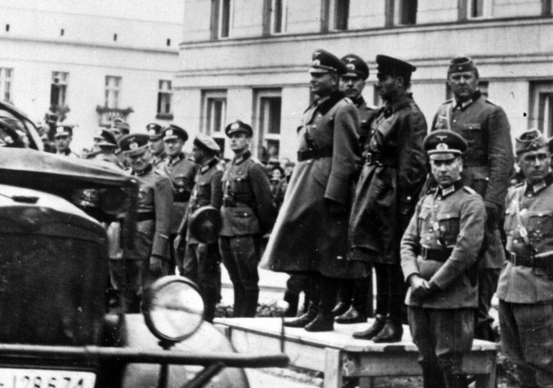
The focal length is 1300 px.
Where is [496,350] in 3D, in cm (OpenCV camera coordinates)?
(147, 104, 882)

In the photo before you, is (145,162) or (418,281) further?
(145,162)

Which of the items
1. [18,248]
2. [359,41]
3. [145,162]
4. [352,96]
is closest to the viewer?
[18,248]

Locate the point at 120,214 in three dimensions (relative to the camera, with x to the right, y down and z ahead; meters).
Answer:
(-0.72, 0.10, 6.05)

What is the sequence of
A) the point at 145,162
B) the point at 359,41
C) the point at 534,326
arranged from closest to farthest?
the point at 534,326 < the point at 145,162 < the point at 359,41

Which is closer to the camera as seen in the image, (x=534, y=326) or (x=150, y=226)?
(x=534, y=326)

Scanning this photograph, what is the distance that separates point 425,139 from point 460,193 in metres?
0.52

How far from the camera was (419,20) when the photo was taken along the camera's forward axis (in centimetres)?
2462

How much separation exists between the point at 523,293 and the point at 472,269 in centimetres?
44

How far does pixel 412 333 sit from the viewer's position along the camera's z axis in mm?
8180

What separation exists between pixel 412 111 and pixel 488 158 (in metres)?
0.64

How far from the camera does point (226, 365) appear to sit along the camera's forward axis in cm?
544

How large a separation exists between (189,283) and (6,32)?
778 inches

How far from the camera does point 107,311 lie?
5715 mm

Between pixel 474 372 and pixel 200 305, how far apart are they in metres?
3.61

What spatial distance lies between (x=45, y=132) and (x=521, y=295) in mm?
10714

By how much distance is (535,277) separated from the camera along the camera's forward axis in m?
7.74

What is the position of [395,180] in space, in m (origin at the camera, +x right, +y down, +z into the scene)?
(0.82, -0.09, 9.01)

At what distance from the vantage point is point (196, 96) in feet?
103

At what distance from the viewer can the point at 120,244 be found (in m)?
6.22

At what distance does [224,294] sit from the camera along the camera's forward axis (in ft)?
58.1

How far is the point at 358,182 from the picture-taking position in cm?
929

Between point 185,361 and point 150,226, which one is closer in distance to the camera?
point 185,361
